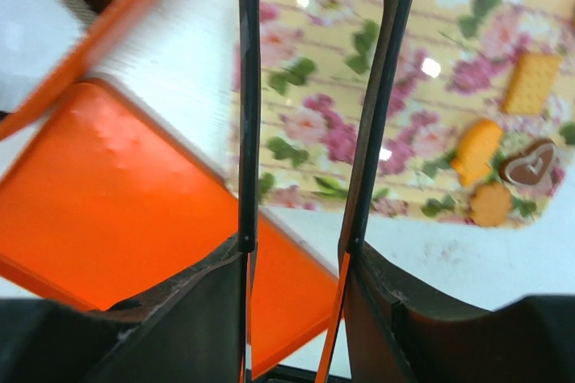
**Question:** Going by the picture, should the pale yellow biscuit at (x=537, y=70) be shifted right or left to make it more off-centre? Format: JSON
**Answer:** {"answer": "right"}

**Question:** If you swept your eyes down from the top edge of the picture, which of the dark brown heart cookie at (x=525, y=169) or the pale yellow biscuit would you come to first? Format: JSON
**Answer:** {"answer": "the pale yellow biscuit"}

